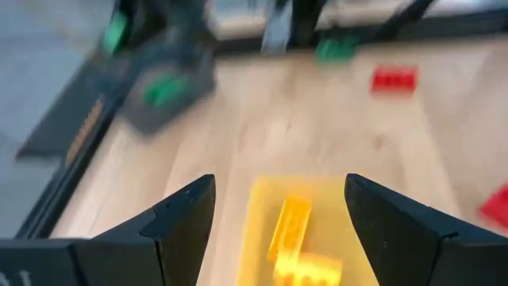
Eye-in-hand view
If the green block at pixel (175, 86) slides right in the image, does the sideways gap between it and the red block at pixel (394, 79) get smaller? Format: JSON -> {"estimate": "yes"}
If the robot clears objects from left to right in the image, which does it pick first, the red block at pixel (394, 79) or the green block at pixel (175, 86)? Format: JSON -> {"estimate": "the green block"}
